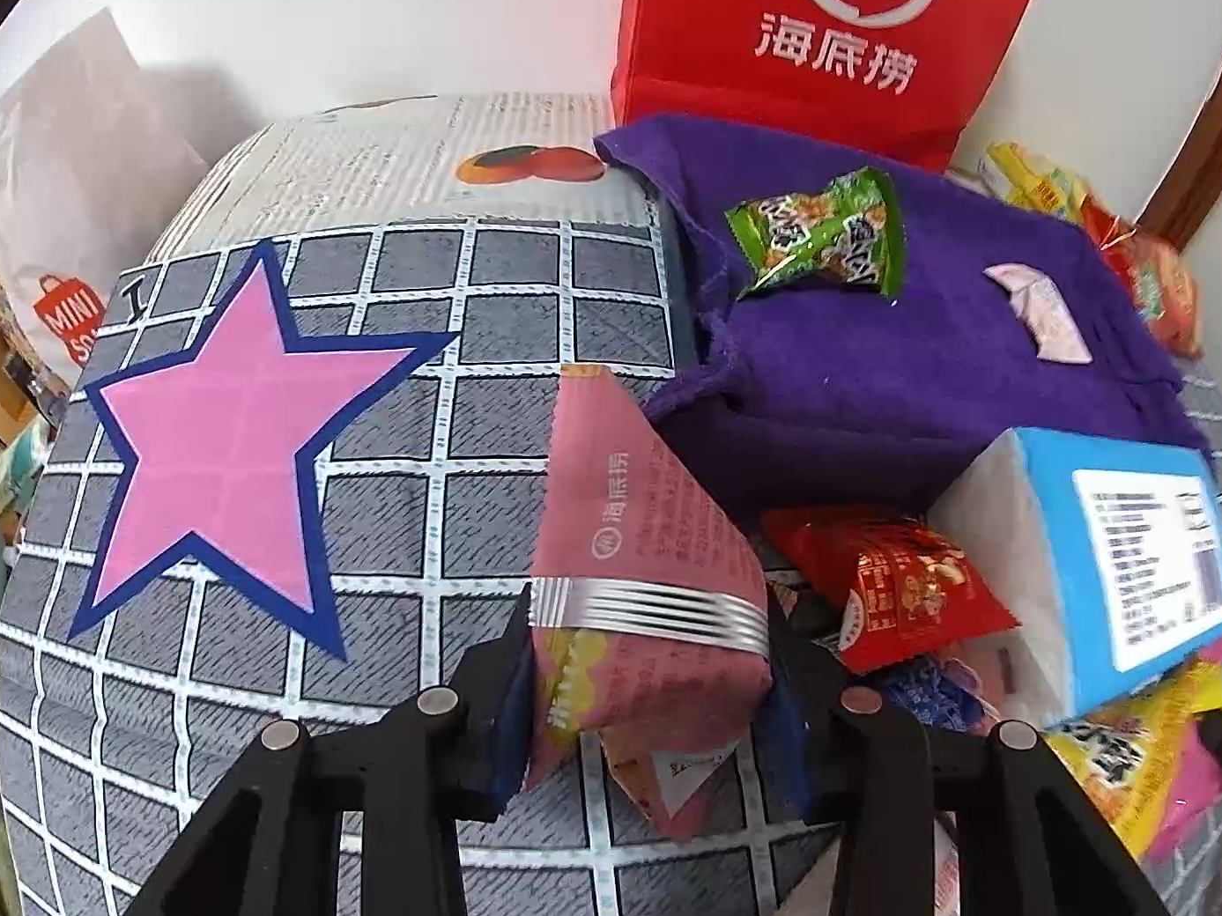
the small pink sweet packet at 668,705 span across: 43mm.
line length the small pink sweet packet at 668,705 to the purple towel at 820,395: 143mm.
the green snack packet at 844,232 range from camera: 195mm.
